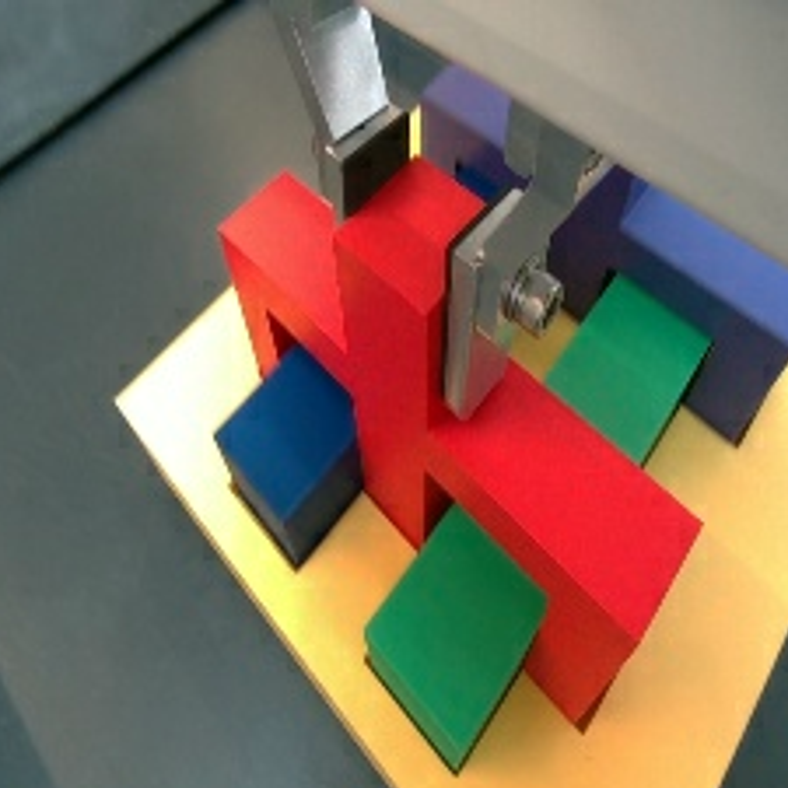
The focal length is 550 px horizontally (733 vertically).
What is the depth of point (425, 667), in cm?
15.1
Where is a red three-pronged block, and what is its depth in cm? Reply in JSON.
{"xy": [365, 295], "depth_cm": 14.0}
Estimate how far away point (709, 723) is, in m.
0.167
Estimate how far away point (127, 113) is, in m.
0.383
